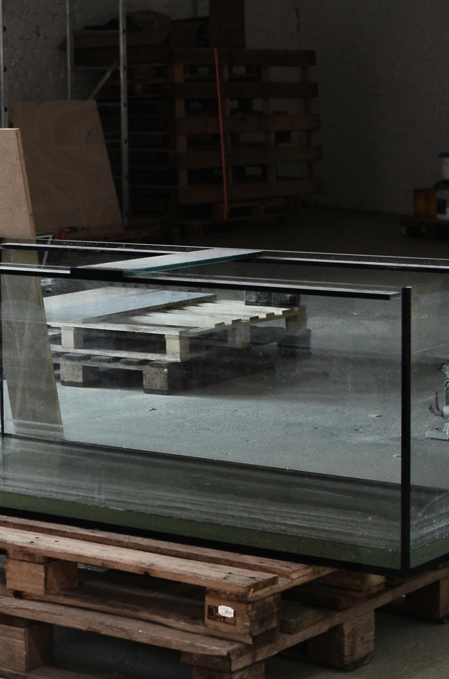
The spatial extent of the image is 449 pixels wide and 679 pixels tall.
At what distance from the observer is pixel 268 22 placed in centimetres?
1483

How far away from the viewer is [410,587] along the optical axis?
3.32 m

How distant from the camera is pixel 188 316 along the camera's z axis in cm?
322

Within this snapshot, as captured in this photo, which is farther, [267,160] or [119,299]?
[267,160]

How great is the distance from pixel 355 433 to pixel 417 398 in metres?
0.17

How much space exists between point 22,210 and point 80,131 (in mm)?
6960

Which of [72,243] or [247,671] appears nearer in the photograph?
[247,671]

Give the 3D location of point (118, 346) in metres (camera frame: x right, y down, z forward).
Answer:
(-0.27, 0.02, 3.34)

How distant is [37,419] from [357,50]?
1168 cm

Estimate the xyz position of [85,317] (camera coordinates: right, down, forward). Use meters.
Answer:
(-0.36, -0.06, 3.36)

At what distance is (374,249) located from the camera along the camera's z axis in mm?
11682

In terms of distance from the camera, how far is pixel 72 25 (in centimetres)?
1275

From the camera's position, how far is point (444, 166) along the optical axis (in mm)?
13178

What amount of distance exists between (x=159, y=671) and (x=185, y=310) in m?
0.86

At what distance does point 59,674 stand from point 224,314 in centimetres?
92

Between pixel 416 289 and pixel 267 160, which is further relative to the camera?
pixel 267 160

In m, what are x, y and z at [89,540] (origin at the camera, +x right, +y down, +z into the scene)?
(-0.32, 0.48, 3.18)

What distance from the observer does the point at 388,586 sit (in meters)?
3.24

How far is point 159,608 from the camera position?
307cm

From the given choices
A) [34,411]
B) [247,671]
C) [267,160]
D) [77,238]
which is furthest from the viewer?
[267,160]

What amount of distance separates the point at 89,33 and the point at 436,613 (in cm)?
968

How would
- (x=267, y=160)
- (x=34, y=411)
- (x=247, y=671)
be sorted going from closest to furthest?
(x=247, y=671) < (x=34, y=411) < (x=267, y=160)

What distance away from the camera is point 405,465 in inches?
115
